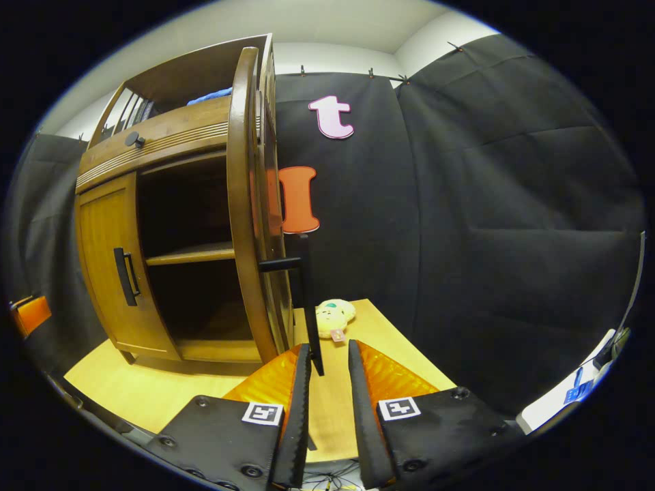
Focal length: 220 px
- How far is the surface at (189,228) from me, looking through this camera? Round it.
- 68 cm
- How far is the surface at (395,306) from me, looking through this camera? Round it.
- 107 cm
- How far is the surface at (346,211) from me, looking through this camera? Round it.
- 101 cm
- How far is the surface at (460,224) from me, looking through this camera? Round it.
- 78 cm
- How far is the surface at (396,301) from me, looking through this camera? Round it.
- 106 cm
